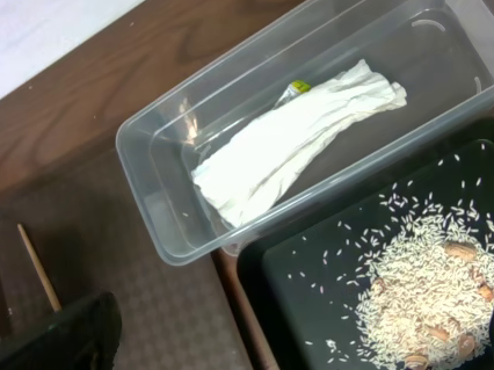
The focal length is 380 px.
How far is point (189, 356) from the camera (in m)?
0.39
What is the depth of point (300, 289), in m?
0.37
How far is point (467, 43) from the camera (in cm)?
33.6
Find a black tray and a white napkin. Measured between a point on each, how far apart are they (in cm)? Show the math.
Black tray: at (299, 312), depth ≈ 36.5 cm
White napkin: at (242, 178), depth ≈ 35.0 cm
Difference across the image ≈ 14.0 cm
Depth difference = 36.5 − 35.0 = 1.5 cm
Total distance = √(difference across the image² + depth difference²) = √(14.0² + 1.5²) = 14.1 cm
